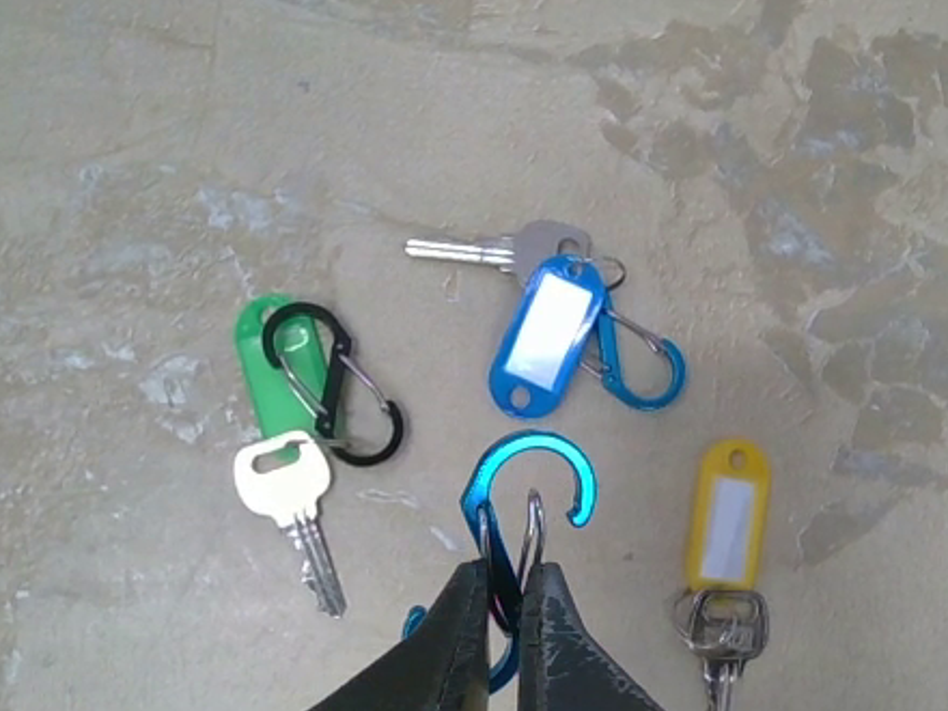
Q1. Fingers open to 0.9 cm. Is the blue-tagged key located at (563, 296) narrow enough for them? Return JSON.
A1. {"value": false}

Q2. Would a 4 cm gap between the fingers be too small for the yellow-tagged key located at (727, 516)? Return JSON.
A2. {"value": false}

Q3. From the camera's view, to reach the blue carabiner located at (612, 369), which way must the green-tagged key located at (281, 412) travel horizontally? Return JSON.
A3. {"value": "right"}

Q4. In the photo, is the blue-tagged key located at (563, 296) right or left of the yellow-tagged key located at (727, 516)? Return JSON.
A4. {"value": "left"}

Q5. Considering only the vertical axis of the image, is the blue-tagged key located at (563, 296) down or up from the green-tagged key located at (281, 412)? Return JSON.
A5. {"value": "up"}

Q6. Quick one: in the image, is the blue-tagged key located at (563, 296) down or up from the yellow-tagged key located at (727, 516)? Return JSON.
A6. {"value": "up"}

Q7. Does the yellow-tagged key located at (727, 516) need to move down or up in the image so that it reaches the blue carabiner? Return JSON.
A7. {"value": "up"}

